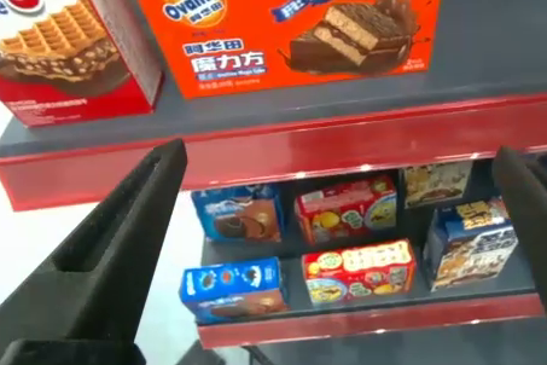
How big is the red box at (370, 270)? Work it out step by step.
Physical size ≈ 15.2 cm
Endpoints: (305, 280), (414, 264)
Size in pixels = √((414 − 305)² + (280 − 264)²) = 110 px
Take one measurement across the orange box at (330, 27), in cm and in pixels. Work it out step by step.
Physical size ≈ 17.9 cm
Endpoints: (152, 27), (435, 27)
Size in pixels = 435 − 152 = 283 px
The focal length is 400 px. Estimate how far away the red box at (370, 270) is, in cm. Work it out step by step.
Depth = focal length × physical size / size in pixels = 400 × 15.2 / 110 = 55.3 cm
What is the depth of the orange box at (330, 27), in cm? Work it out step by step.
Depth = focal length × physical size / size in pixels = 400 × 17.9 / 283 = 25.3 cm
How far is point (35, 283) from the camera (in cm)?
7.6
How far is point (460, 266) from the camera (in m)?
0.542
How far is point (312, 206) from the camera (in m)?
0.611
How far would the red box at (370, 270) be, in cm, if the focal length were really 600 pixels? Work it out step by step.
Depth = focal length × physical size / size in pixels = 600 × 15.2 / 110 = 82.9 cm
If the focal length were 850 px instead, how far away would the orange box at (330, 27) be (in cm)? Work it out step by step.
Depth = focal length × physical size / size in pixels = 850 × 17.9 / 283 = 53.8 cm
